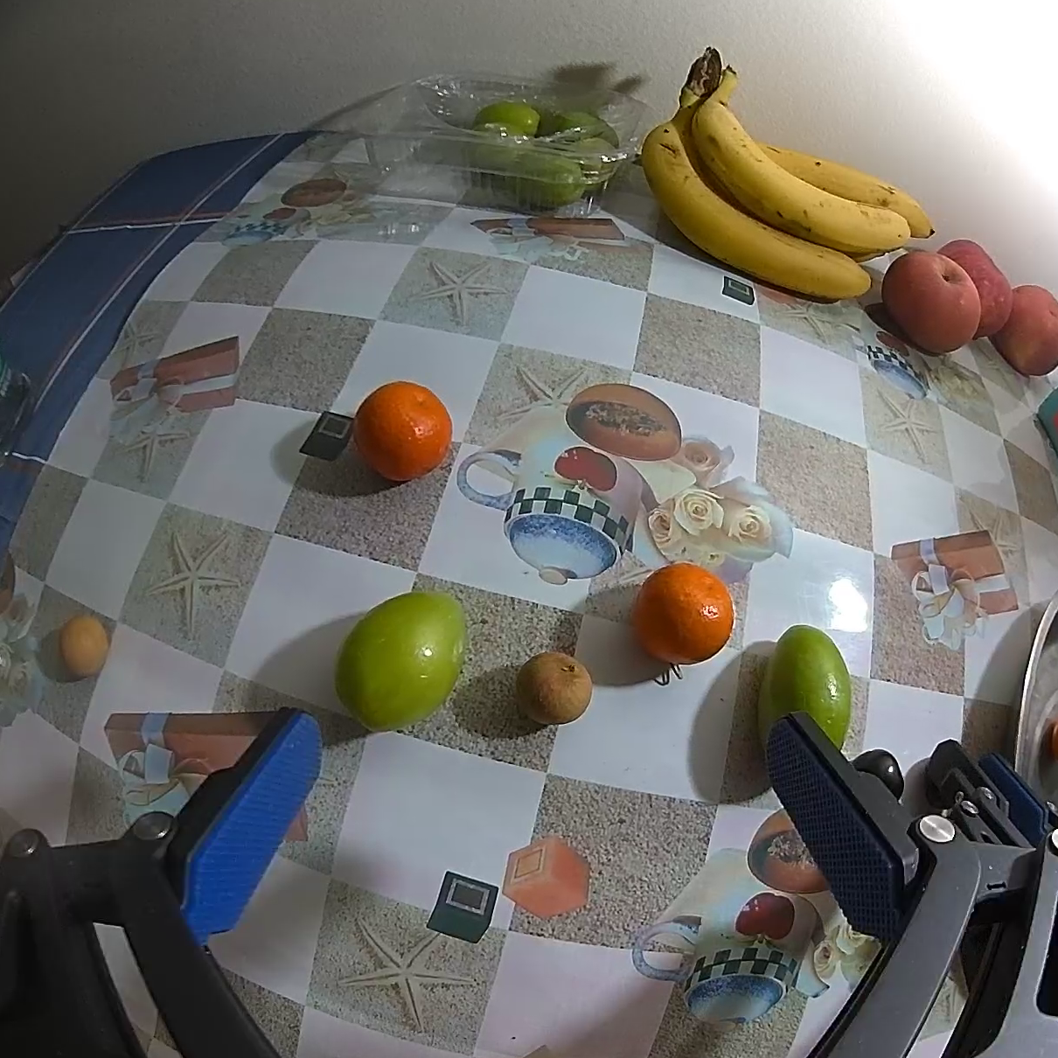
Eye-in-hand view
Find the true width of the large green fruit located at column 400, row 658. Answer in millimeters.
About 37 millimetres

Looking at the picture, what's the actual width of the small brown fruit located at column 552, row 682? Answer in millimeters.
About 25 millimetres

